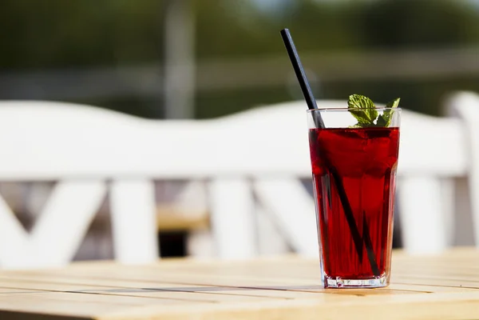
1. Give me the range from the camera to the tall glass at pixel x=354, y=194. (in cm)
103.5 cm.
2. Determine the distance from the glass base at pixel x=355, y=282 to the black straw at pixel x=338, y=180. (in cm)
8.5 cm.
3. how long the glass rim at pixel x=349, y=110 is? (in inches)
3.1 in.
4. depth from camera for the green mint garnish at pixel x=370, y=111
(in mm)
1036 mm.
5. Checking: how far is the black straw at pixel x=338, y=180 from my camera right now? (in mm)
1038 mm.
